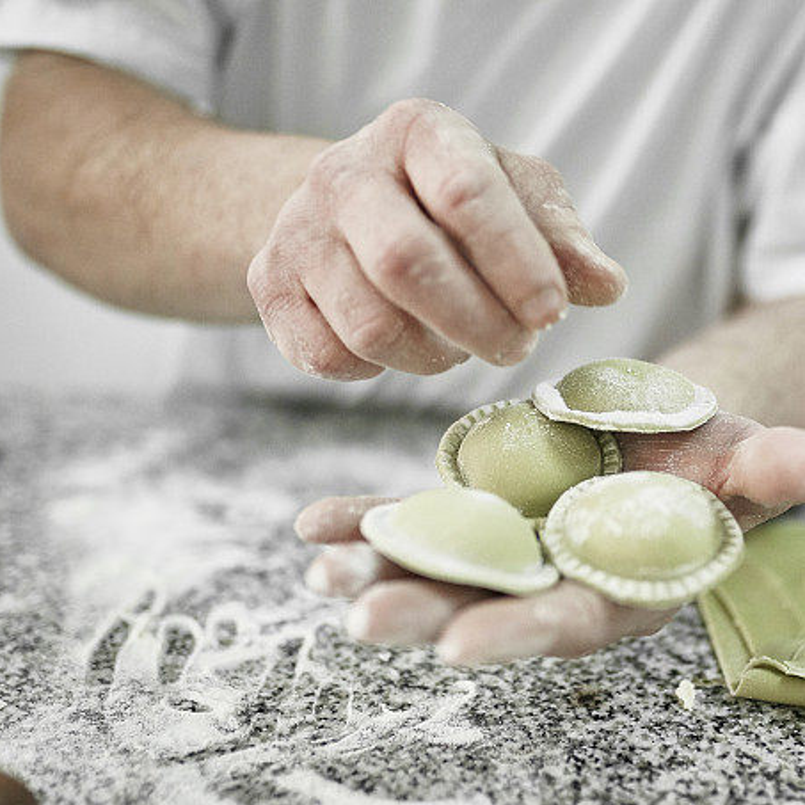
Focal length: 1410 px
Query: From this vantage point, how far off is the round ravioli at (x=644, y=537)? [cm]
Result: 48.3 cm, roughly.
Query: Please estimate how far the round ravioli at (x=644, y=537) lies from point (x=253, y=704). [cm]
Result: I'd say 16.7 cm.
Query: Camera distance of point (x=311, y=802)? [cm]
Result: 48.1 cm from the camera.
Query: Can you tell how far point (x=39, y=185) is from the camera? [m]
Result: Close to 0.744 m.
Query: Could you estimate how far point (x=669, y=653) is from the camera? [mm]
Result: 579 mm from the camera.
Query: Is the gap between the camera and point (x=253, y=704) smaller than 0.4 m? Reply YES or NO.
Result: NO
